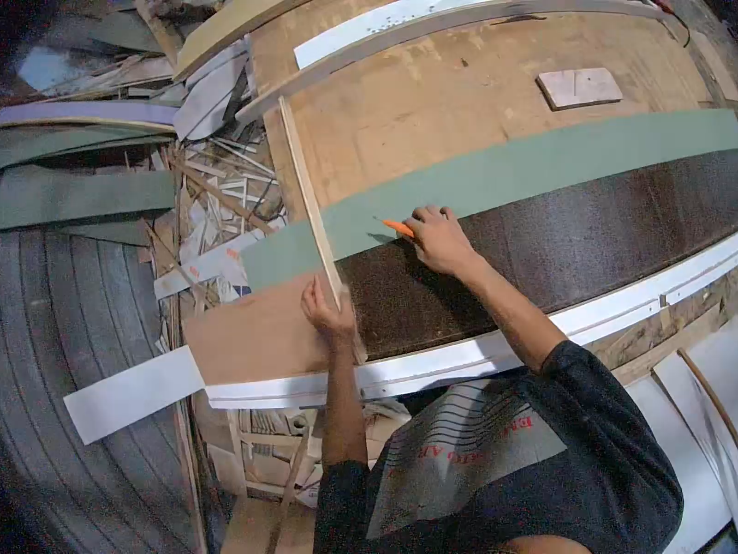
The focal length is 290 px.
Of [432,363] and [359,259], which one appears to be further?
[359,259]

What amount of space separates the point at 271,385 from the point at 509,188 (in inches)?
27.45

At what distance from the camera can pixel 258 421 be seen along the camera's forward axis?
1.666m

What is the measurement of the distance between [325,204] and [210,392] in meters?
0.657

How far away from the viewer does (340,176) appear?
0.576m

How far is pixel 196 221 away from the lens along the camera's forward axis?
1651mm

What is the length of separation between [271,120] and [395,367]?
2.104 feet

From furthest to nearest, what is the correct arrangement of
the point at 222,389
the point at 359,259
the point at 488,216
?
the point at 222,389 → the point at 359,259 → the point at 488,216

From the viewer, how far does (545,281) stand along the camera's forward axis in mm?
459

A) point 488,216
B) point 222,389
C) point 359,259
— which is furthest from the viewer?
point 222,389

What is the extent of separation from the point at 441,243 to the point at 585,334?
33.1 centimetres

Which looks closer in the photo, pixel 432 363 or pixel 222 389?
pixel 432 363

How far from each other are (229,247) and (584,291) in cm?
173.5

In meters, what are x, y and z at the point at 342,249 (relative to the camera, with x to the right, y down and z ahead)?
(-0.054, -0.057, 0.578)

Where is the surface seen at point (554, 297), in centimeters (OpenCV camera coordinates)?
(35.3, 3.9, 45.9)

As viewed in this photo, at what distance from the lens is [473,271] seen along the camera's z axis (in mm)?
389

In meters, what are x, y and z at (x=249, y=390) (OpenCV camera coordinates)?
(-0.320, 0.294, 0.660)

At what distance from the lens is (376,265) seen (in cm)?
56.3

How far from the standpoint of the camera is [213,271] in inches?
64.80

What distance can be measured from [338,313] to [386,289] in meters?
0.110

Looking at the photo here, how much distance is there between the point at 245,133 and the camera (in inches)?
57.95

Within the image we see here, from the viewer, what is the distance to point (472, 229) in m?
0.487
